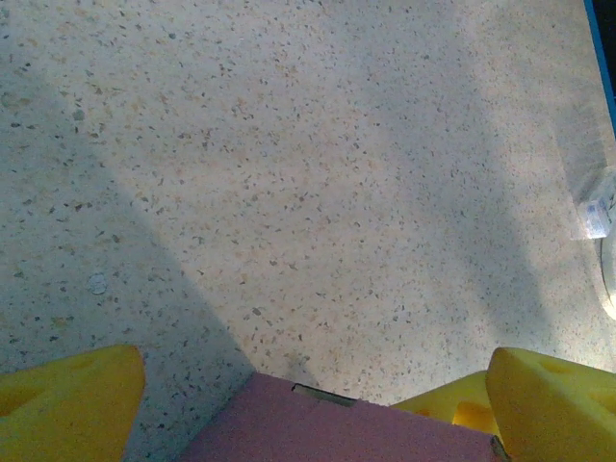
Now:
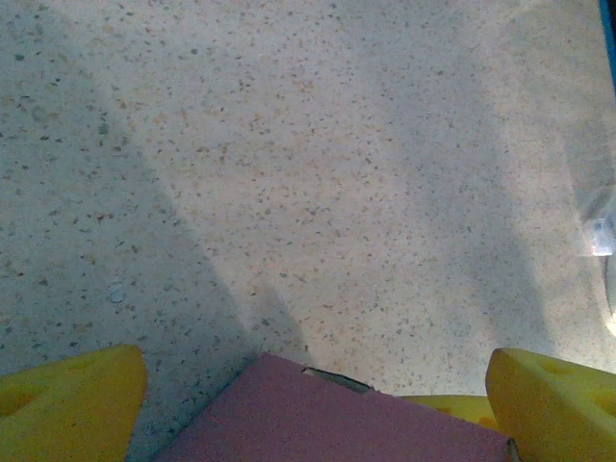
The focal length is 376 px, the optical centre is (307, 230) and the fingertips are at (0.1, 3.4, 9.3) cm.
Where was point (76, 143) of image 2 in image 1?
[50, 130]
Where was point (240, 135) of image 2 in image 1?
[223, 120]
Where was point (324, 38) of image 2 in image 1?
[307, 22]
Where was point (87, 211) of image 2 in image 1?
[63, 200]
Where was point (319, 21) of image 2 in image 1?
[300, 6]
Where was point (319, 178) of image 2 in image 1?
[306, 164]
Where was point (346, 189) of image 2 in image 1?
[335, 174]
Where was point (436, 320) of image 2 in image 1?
[432, 306]
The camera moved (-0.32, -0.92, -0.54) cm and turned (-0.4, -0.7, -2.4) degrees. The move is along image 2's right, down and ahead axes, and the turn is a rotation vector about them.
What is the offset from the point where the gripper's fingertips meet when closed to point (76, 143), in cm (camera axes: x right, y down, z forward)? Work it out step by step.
Match in image 1: (50, 130)
Lens distortion: small
With the camera's turn undone = (50, 130) rotated by (0.4, 0.7, 2.4) degrees = (61, 117)
Parallax in y = 117 - 143 = -26 px
Pixels from centre = 117 - 230 = -113 px
Depth = (focal length · move down - pixels from centre · move ahead) / parallax = (376 · (-0.92) - (-113) · (-0.54)) / (-26) = (-345.92 - 61.02) / (-26) = -406.94 / (-26) = 15.7 cm
Right of the camera ≈ -9.8 cm
Down from the camera ≈ -3.7 cm
Offset = (right, down, depth) - fingertips = (-9.8, -3.7, 15.7) - (0.1, 3.4, 9.3) = (-9.9, -7.1, 6.4) cm
If I closed now, would that point be between the fingertips? no
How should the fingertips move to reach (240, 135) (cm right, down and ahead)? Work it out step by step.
Match in image 1: (223, 120)
Lens distortion: small
With the camera's turn undone = (223, 120) rotated by (0.4, 0.7, 2.4) degrees = (232, 114)
Parallax in y = 114 - 135 = -21 px
Pixels from centre = 114 - 230 = -116 px
Depth = (focal length · move down - pixels from centre · move ahead) / parallax = (376 · (-0.92) - (-116) · (-0.54)) / (-21) = (-345.92 - 62.64) / (-21) = -408.56 / (-21) = 19.5 cm
Right of the camera = (x - centre x) · depth / focal length = (240 - 307) · 19.5 / 376 = -3.5 cm
Down from the camera = (y - centre y) · depth / focal length = (135 - 230) · 19.5 / 376 = -4.9 cm
Offset = (right, down, depth) - fingertips = (-3.5, -4.9, 19.5) - (0.1, 3.4, 9.3) = (-3.6, -8.3, 10.2) cm
If I closed now, would that point be between the fingertips? no
